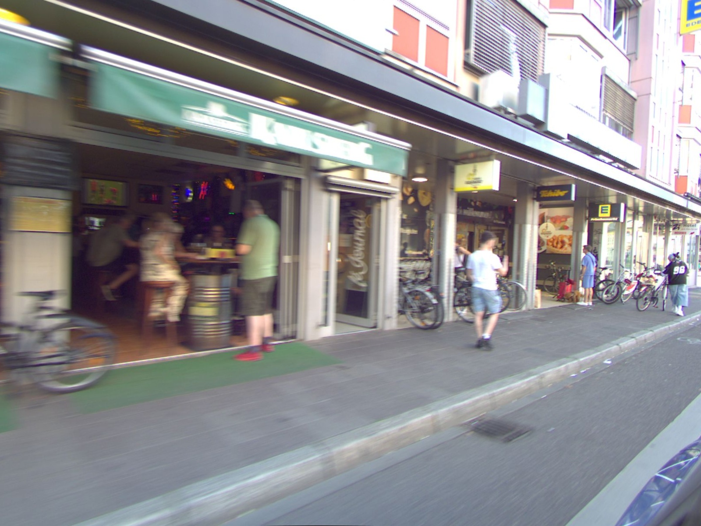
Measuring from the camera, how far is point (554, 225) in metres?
15.4

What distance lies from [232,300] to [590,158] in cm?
850

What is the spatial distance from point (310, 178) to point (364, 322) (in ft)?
8.62

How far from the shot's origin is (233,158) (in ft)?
17.2

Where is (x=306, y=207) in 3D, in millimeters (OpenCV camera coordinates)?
(-631, -741, 6050)

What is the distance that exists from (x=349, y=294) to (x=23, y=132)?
538 cm

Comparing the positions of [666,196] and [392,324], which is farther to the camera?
[666,196]

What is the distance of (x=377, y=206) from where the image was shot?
23.7ft

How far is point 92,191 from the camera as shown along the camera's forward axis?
10982mm

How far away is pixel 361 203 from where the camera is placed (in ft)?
25.2

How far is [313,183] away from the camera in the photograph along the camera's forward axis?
19.9 ft

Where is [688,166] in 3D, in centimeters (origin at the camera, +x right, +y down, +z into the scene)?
(1487, -411, 2029)

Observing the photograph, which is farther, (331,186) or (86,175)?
(86,175)

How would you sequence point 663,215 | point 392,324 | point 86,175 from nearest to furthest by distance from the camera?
point 392,324, point 86,175, point 663,215

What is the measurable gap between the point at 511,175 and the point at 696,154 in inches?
611

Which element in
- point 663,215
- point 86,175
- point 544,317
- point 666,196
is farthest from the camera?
point 663,215

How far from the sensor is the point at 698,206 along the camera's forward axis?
17784mm

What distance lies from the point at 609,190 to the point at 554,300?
325 centimetres

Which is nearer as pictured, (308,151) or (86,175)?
(308,151)

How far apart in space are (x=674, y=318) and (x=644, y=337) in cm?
345

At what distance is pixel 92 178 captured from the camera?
10937 mm

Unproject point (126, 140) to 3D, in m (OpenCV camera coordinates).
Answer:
(-2.35, -1.23, 4.39)

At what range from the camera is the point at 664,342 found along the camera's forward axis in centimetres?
832
